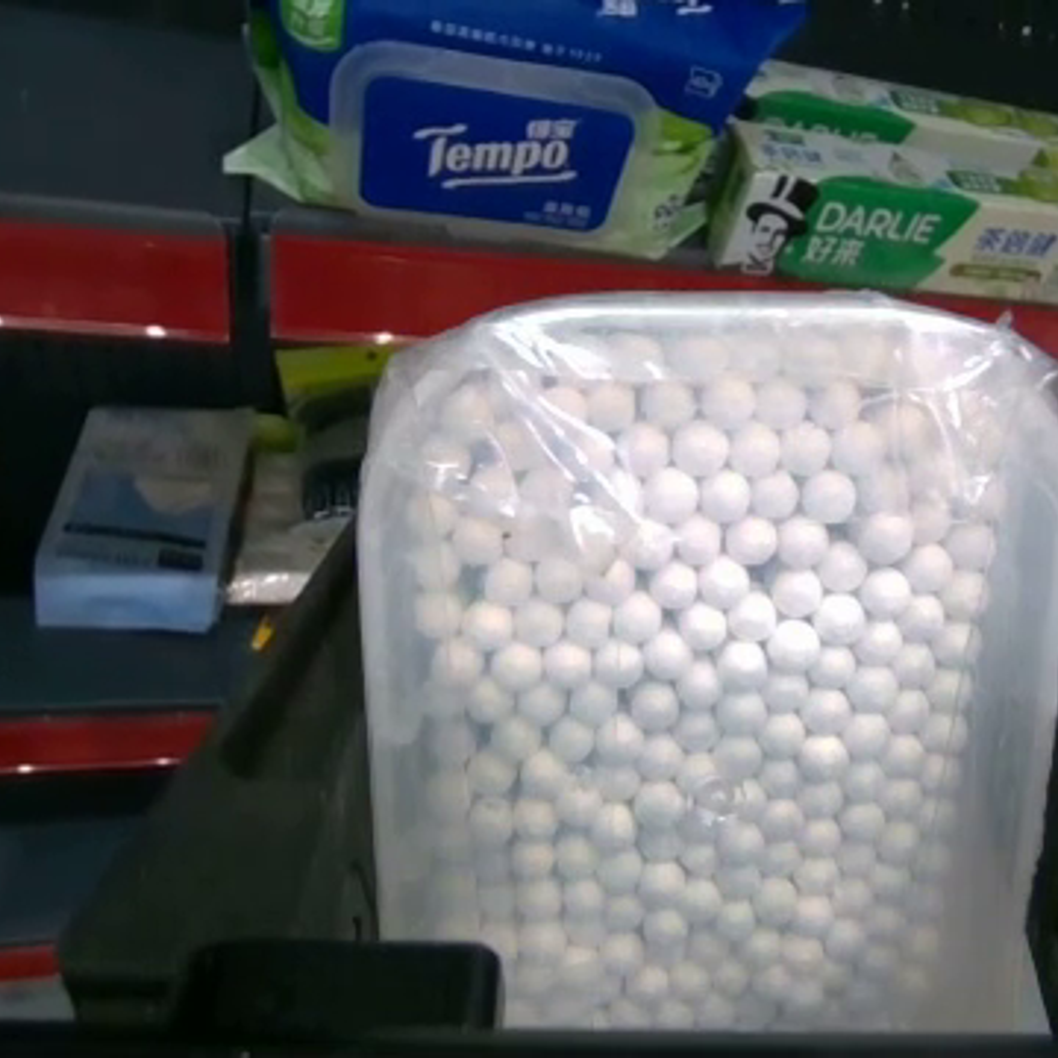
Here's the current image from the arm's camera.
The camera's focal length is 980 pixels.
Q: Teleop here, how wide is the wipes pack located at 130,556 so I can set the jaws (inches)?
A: Just about 4.7 in.
